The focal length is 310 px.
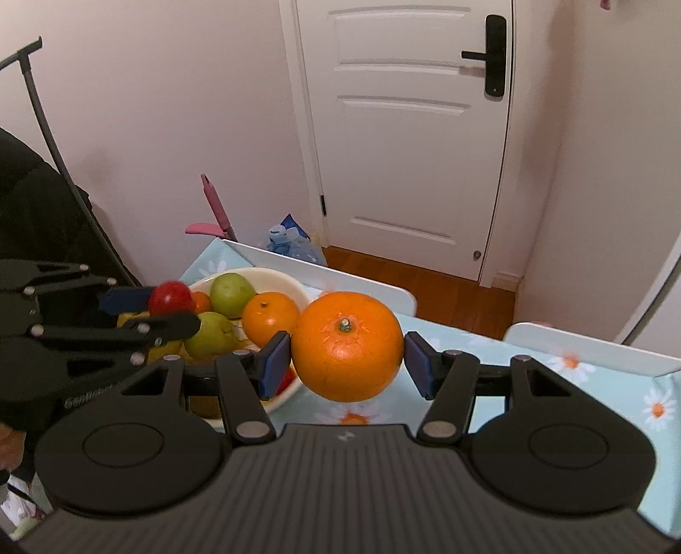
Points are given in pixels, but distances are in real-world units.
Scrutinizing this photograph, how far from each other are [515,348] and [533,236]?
101.4 centimetres

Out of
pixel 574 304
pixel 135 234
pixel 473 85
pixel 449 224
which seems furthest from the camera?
pixel 449 224

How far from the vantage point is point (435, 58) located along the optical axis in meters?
0.864

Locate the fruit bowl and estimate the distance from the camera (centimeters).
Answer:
[294,288], 35.3 centimeters

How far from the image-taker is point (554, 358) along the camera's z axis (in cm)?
27.4

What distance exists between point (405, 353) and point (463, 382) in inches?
2.05

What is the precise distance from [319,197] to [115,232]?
38.20 inches

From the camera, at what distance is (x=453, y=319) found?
1267mm

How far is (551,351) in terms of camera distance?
27.7cm

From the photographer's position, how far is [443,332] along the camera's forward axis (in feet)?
1.066

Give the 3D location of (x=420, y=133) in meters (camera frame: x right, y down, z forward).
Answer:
(0.279, -0.465, 1.072)

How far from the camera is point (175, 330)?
6.36 inches

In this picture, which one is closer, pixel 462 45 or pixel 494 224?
pixel 462 45

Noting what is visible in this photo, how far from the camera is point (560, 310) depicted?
0.621 metres

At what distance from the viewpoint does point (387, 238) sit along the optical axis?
1469 millimetres

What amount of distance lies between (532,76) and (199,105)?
103.6 cm

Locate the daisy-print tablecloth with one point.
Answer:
[617, 384]

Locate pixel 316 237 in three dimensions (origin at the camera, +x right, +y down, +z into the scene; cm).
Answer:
(-13.8, -12.1, 161.1)

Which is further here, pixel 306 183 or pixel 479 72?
pixel 306 183

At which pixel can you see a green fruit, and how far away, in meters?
(232, 294), 0.336 meters
